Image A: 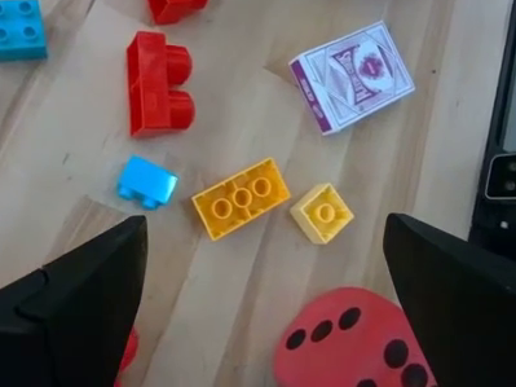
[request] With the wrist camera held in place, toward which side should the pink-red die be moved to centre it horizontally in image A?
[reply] Left.
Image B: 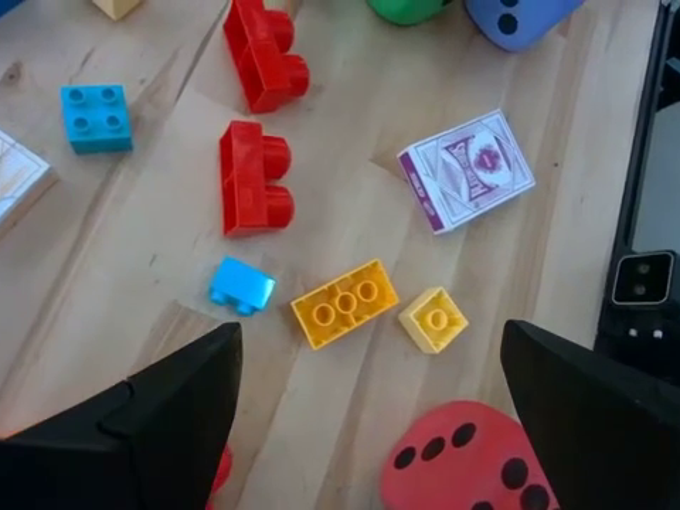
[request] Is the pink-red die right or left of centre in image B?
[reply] Right.
